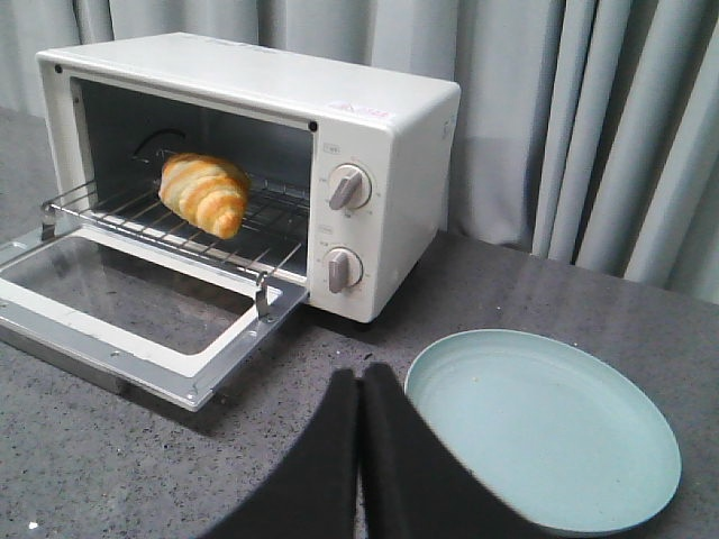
Query: Of the surface at (329,170) and the surface at (262,208), which has the smaller depth?
Result: the surface at (329,170)
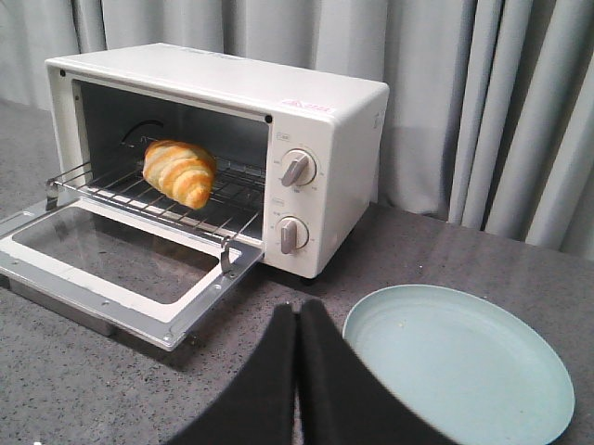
Query: Of the surface at (509,335) and the surface at (486,289), which has the smaller depth?
Result: the surface at (509,335)
